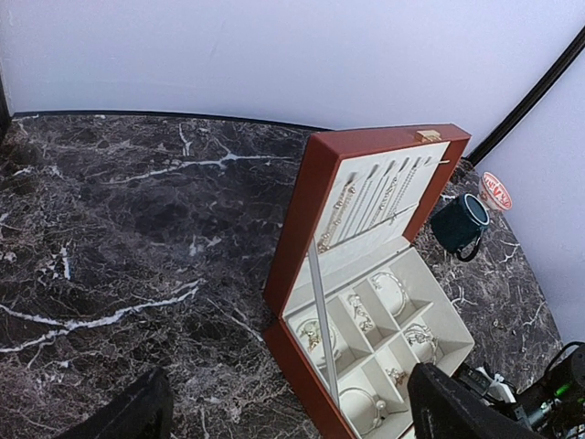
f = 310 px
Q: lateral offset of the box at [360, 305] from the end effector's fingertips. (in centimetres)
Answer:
Right 9.3 centimetres
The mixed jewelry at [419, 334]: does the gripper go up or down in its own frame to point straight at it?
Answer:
Down
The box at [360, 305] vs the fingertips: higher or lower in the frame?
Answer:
Higher
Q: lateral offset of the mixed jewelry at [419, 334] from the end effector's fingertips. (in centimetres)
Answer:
Right 18.4 centimetres
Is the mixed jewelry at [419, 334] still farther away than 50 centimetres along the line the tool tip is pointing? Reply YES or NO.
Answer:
NO
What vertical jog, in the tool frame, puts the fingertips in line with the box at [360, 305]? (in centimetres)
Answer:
Down 16.8 centimetres
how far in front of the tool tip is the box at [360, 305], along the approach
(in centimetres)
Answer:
24.5 centimetres
